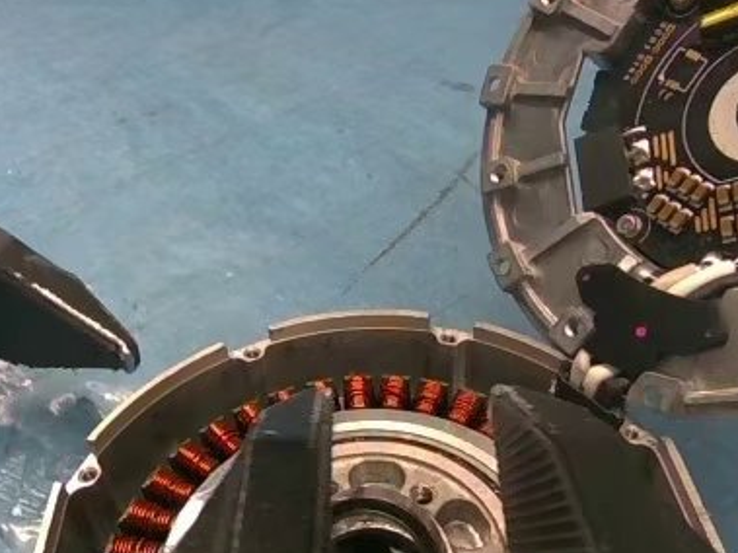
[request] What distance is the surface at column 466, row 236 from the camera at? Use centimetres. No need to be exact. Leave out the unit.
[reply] 21
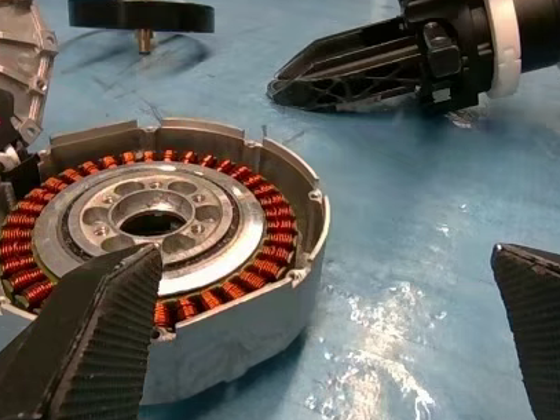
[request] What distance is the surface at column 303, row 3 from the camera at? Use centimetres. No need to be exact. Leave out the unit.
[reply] 44
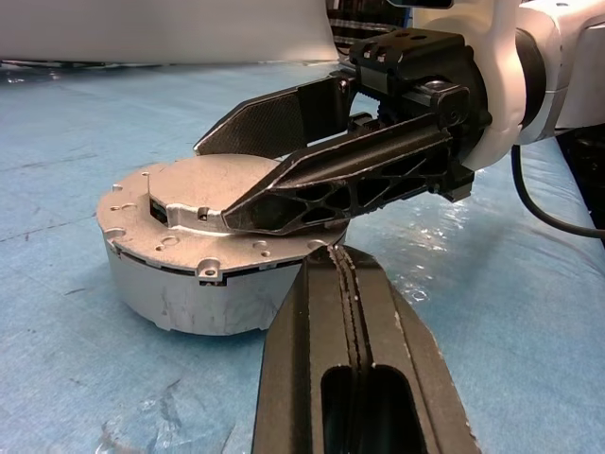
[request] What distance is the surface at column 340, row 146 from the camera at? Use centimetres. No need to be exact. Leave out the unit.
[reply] 11
